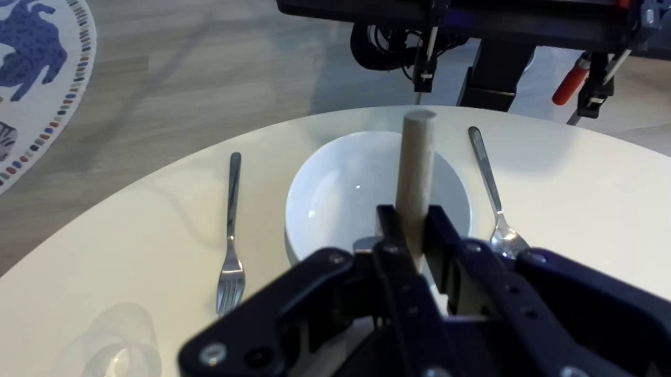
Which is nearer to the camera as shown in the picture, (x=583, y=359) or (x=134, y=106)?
(x=583, y=359)

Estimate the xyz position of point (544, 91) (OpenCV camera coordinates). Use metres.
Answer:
(0.770, -0.365, 1.440)

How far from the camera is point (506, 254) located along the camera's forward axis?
0.37m

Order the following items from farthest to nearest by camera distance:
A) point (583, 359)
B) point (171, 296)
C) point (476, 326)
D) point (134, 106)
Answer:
1. point (134, 106)
2. point (171, 296)
3. point (476, 326)
4. point (583, 359)

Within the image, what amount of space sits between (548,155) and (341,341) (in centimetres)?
41.5

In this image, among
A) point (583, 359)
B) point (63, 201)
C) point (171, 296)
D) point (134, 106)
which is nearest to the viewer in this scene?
point (583, 359)

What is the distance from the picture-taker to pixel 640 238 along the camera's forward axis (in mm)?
396

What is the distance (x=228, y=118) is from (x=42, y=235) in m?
0.71

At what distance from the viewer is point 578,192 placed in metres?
0.42

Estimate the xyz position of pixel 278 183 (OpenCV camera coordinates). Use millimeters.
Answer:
(-71, -7, 454)

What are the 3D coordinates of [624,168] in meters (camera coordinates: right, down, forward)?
(0.321, -0.023, 0.433)

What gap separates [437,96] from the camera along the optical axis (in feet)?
4.60

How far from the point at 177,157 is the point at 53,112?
0.55 meters

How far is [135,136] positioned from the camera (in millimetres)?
1415

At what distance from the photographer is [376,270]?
11.6cm

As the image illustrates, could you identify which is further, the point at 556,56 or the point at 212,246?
the point at 556,56

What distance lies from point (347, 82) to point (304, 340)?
146.0 cm

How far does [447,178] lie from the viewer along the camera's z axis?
1.289 ft

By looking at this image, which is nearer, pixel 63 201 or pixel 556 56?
pixel 63 201

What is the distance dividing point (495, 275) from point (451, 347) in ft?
0.12

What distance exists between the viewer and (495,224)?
409mm

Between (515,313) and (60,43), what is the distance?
6.833 feet

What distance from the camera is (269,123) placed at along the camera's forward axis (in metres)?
1.42
